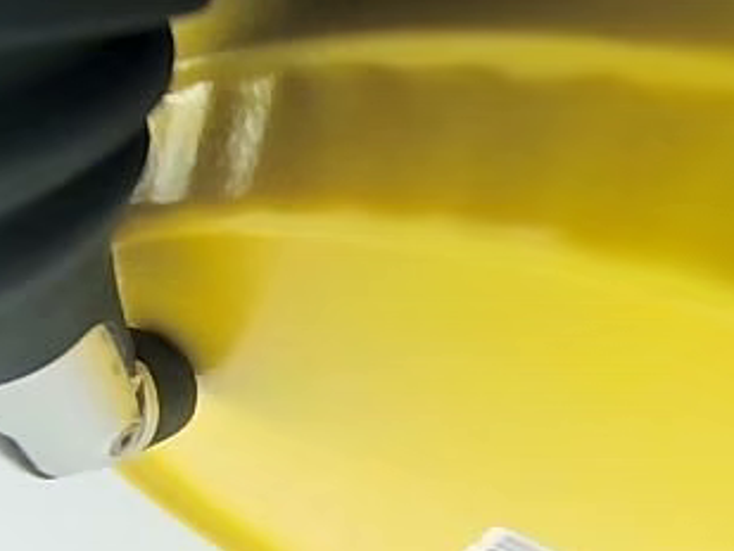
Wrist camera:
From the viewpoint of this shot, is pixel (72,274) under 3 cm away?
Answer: nope
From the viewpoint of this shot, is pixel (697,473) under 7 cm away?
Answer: nope
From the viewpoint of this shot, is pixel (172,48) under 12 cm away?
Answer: yep
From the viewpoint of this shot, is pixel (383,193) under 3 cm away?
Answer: nope
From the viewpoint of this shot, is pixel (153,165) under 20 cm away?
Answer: yep
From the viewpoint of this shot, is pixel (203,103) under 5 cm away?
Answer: nope
